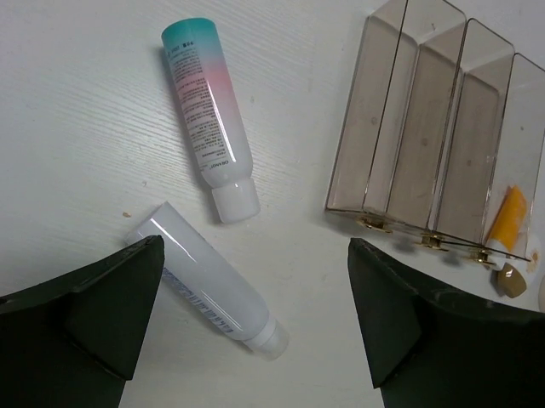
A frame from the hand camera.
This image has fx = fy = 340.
Seen from the camera, the pink-and-blue printed tube near <209, 115> lies at a depth of 25.5 cm.
The pink-and-blue printed tube near <209, 115> and the plain white tube near <209, 285> sit about 13.1 cm from each other.
From the viewpoint of this photo, the plain white tube near <209, 285> is 26.1 cm away.
In camera coordinates, the spot at pixel <498, 240> has a depth of 42.6 cm.
